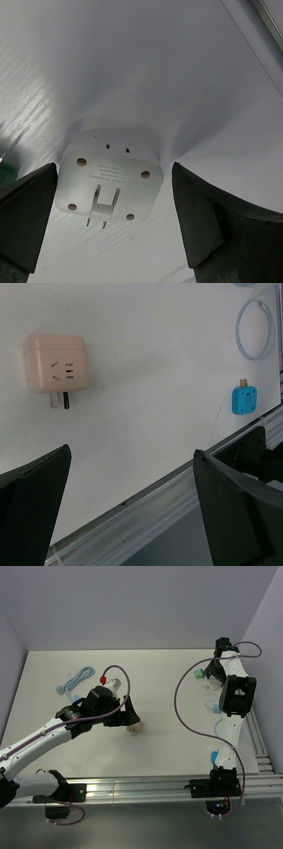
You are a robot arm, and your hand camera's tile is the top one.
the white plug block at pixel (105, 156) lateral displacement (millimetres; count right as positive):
-4
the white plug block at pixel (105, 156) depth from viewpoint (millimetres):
133
